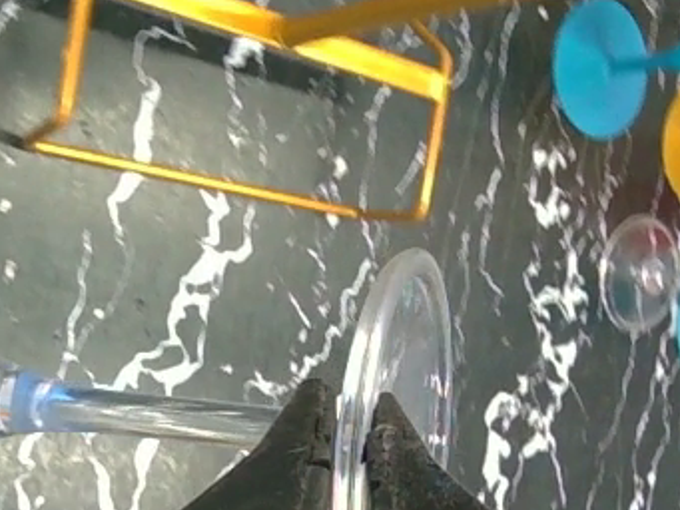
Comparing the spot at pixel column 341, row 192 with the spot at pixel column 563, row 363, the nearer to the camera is the spot at pixel column 341, row 192.
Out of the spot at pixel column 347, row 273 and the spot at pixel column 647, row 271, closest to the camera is the spot at pixel column 347, row 273.
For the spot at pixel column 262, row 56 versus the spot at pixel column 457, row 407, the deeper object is the spot at pixel column 457, row 407.
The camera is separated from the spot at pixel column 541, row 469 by 18.8 in.
